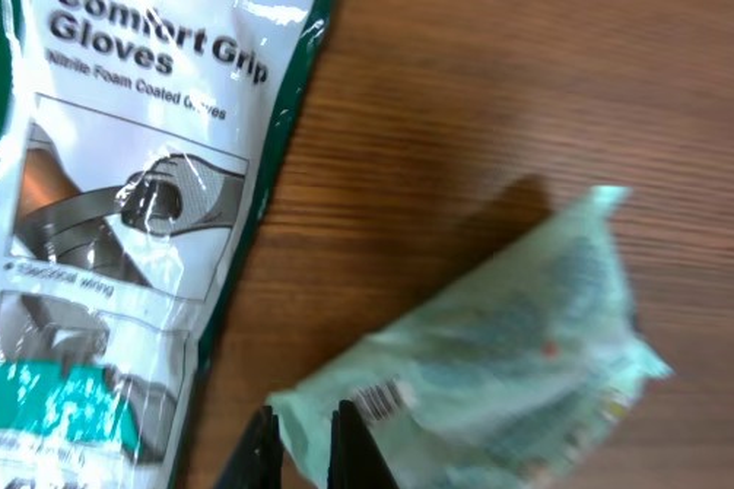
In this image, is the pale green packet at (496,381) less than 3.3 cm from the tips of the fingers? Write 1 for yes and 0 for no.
0
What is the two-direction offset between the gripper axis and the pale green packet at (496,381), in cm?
right: 5.6; down: 2.0
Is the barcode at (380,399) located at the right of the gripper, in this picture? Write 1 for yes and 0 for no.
1
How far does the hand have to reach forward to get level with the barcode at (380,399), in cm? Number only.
3.5
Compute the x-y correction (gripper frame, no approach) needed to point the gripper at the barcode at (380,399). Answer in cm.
right: 2.2; down: 2.3
